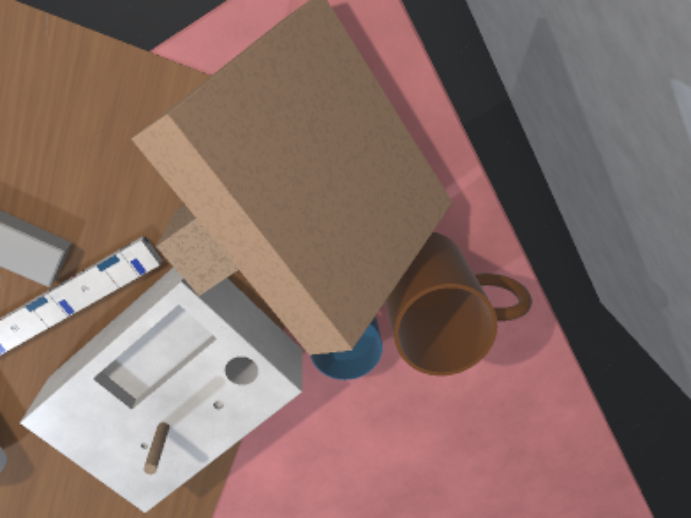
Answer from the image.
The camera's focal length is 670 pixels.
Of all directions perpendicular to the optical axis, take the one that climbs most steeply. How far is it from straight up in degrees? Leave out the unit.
68

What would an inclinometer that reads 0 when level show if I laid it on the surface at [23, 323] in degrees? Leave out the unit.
1

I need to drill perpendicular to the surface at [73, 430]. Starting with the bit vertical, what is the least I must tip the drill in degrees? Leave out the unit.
0

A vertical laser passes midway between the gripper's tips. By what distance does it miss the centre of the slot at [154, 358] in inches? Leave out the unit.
7.1

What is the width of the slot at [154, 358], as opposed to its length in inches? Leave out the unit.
1.5

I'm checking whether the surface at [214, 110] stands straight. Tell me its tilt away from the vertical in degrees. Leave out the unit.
40

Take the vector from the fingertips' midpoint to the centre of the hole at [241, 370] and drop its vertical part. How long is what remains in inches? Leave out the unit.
6.1

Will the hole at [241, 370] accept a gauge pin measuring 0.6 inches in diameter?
yes

